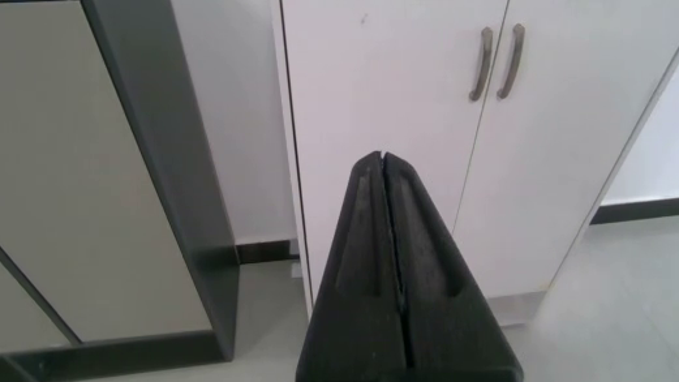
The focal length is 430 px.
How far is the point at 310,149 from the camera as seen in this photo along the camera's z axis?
0.606 metres

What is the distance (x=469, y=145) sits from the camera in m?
0.659

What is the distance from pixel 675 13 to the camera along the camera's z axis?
530mm

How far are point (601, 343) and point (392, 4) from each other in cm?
94.5

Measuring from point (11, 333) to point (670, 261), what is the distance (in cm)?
155.0

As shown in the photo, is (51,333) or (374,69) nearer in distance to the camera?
(374,69)

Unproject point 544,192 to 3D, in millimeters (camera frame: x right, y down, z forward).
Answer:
(356, 2, 730)

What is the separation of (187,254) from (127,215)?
0.123 meters

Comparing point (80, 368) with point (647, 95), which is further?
point (80, 368)

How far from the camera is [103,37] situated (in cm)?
45.7

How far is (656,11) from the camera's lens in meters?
0.524

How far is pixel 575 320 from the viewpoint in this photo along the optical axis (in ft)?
3.361

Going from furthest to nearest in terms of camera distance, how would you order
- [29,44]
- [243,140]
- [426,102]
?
[243,140] > [426,102] > [29,44]

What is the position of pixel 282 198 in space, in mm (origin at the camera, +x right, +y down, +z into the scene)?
(-138, 19, 1039)

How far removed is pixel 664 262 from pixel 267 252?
108.0 cm

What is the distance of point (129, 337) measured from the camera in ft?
2.758

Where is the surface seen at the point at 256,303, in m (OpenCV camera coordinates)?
(-0.206, 0.278, 1.062)

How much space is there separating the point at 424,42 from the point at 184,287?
57.6 cm

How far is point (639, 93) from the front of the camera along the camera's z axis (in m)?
0.607

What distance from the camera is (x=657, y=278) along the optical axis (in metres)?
1.108

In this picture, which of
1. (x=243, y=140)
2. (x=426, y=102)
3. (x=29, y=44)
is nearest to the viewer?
(x=29, y=44)

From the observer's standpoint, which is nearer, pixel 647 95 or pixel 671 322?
pixel 647 95

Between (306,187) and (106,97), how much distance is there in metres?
0.306
